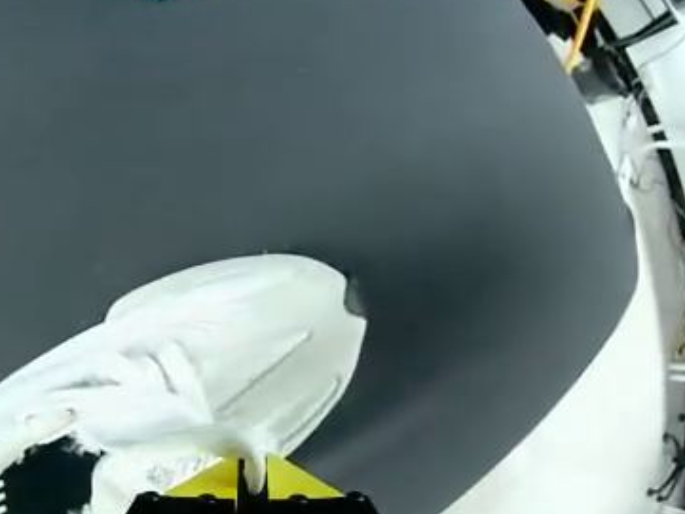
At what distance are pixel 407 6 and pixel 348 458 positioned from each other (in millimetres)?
338

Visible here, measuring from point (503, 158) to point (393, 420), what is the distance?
8.38 inches

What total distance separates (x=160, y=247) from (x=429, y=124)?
0.197m

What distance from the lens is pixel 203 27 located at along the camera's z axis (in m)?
0.220

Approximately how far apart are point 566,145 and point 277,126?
28.4 cm

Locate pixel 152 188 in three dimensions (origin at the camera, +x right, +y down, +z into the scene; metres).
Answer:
(-0.099, -0.039, 0.196)

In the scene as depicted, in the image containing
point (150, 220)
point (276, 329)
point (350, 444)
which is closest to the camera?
point (276, 329)

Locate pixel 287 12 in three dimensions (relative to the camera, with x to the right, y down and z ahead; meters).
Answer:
(-0.028, -0.173, 0.244)

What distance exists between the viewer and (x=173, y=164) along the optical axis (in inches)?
7.97

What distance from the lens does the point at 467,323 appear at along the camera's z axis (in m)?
0.263

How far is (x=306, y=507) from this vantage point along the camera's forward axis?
80mm

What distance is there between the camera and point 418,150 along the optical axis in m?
0.264

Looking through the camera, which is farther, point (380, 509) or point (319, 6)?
point (319, 6)

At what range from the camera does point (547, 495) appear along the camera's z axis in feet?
4.251

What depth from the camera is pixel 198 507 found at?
0.073 m

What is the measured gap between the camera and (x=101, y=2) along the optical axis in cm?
19.5

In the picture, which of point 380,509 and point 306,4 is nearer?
point 380,509

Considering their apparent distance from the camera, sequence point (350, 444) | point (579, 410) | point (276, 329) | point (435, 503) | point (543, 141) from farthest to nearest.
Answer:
point (579, 410)
point (543, 141)
point (435, 503)
point (350, 444)
point (276, 329)

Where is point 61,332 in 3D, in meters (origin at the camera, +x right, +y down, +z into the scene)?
(-0.144, 0.036, 0.168)

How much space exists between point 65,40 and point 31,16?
43mm

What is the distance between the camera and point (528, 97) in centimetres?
32.7

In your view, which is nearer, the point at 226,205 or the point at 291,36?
the point at 226,205

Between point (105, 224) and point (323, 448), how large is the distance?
0.176 metres
